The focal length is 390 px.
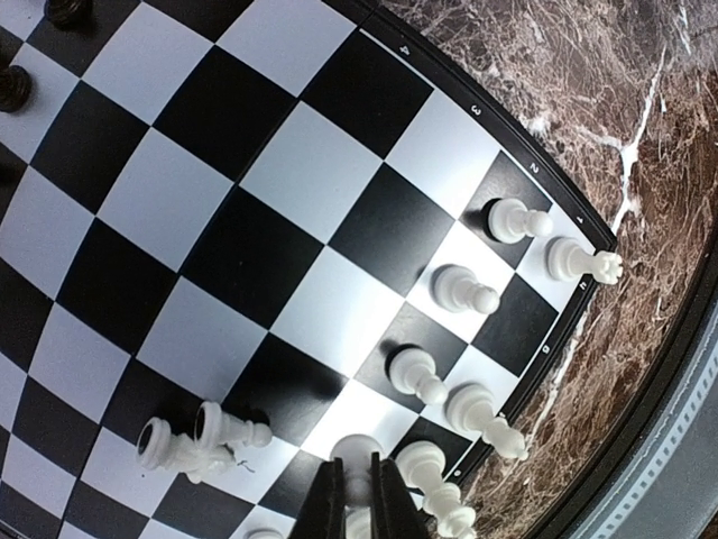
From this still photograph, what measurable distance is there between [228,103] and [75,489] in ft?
0.50

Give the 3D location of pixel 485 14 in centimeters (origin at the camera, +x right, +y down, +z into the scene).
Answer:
(5.8, -10.9, 13.2)

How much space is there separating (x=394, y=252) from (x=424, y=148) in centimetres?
3.5

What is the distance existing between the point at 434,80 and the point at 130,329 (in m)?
0.13

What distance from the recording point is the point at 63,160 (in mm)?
92

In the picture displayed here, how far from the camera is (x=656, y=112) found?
0.534ft

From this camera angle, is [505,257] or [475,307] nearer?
[475,307]

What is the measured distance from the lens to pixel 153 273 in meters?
0.10

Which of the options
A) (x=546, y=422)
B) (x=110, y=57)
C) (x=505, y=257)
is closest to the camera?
(x=110, y=57)

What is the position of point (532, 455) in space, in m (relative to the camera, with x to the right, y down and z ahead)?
(0.098, 0.099, 0.175)

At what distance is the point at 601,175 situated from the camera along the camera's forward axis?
0.516 feet

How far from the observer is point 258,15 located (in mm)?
100

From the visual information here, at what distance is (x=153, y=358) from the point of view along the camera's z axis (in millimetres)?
108

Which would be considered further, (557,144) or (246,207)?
(557,144)

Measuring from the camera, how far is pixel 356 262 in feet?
0.39

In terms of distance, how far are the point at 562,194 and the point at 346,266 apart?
9.1 cm

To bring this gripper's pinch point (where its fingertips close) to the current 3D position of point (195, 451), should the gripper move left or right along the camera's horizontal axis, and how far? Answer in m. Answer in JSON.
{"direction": "left", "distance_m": 0.051}

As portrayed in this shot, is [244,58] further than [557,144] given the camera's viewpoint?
No

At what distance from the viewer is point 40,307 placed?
0.10 m

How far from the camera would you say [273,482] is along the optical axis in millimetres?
124

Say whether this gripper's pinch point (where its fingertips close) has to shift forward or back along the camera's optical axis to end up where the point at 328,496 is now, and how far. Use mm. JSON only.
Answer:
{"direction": "back", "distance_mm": 19}

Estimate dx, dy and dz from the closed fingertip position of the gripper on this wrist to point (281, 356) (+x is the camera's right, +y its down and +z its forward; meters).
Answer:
(-0.024, -0.027, 0.025)

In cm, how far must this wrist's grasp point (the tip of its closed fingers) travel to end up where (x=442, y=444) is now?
5.8

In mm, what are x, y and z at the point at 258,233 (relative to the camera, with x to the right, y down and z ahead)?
(-26, -11, 110)

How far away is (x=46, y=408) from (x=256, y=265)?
95 mm

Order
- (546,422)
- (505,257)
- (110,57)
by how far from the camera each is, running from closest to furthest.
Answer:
1. (110,57)
2. (505,257)
3. (546,422)

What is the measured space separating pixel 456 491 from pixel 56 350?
140 millimetres
